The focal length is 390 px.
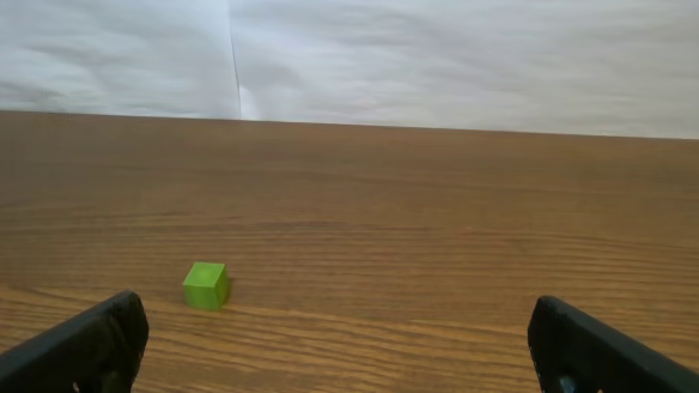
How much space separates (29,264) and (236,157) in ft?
0.849

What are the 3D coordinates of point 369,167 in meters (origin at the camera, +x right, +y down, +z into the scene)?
(0.026, -0.039, 0.518)

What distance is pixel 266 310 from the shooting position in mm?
315

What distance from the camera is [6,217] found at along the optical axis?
41.0 cm

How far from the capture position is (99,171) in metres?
0.493

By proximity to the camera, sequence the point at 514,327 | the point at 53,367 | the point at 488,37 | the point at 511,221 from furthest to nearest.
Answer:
the point at 488,37 → the point at 511,221 → the point at 514,327 → the point at 53,367

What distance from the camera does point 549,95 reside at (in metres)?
0.586

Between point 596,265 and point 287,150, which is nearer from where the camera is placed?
point 596,265

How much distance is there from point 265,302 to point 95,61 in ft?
1.773

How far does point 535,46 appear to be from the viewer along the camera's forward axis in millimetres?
550

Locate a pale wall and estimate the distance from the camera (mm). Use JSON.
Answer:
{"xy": [433, 48], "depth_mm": 562}

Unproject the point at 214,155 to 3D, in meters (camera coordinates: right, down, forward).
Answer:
(-0.187, -0.057, 0.536)

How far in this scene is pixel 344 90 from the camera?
0.606 meters

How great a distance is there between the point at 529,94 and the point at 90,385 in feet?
2.070

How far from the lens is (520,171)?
0.513m

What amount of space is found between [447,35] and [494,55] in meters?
0.076

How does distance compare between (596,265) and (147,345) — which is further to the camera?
(596,265)

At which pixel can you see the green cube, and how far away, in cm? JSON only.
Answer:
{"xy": [206, 284], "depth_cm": 30.3}

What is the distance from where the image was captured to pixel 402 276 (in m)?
0.351
